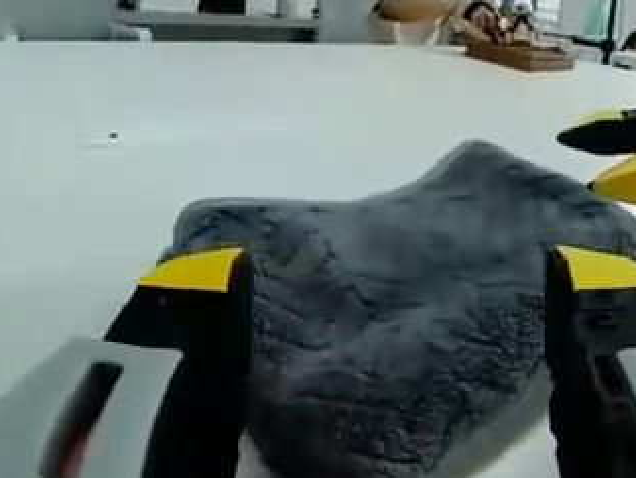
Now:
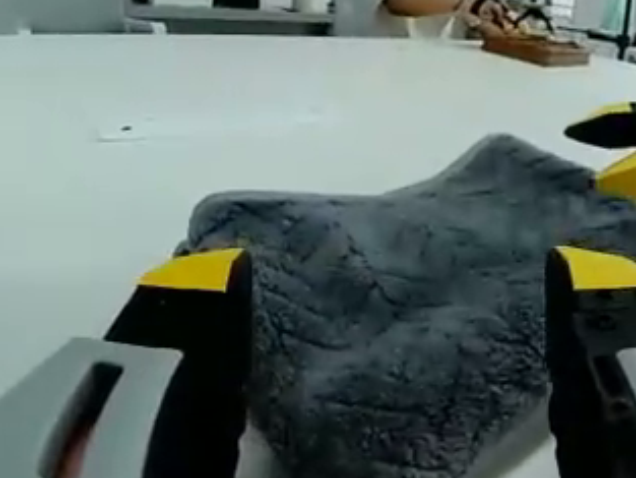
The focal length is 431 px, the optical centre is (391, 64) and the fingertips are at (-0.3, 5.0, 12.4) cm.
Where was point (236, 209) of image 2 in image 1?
[219, 216]
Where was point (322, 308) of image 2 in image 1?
[300, 309]
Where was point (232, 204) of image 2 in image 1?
[216, 210]
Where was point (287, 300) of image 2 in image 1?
[267, 301]
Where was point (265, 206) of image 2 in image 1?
[247, 212]
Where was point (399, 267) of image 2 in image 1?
[375, 270]
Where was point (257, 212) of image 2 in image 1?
[239, 218]
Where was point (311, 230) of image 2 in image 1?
[291, 235]
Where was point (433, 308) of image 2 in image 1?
[407, 308]
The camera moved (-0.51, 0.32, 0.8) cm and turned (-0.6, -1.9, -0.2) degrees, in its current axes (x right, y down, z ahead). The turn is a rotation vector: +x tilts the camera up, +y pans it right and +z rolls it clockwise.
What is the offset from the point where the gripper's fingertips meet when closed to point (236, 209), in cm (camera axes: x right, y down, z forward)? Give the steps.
Match in image 1: (219, 216)
Lens distortion: too large to triangulate
Depth ~ 17.9 cm
Right of the camera ~ -7.0 cm
Down from the camera ~ 6.6 cm
Offset = (right, down, depth) - fingertips = (-7.0, 6.6, 17.9) - (-0.3, 5.0, 12.4) = (-6.7, 1.6, 5.5) cm
Would the fingertips close on that exact spot? no
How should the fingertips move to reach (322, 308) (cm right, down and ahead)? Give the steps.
Match in image 1: (300, 309)
Lens distortion: too large to triangulate
Depth ~ 13.6 cm
Right of the camera ~ -2.5 cm
Down from the camera ~ 8.8 cm
Offset = (right, down, depth) - fingertips = (-2.5, 8.8, 13.6) - (-0.3, 5.0, 12.4) = (-2.2, 3.8, 1.2) cm
Would the fingertips close on that exact spot? no
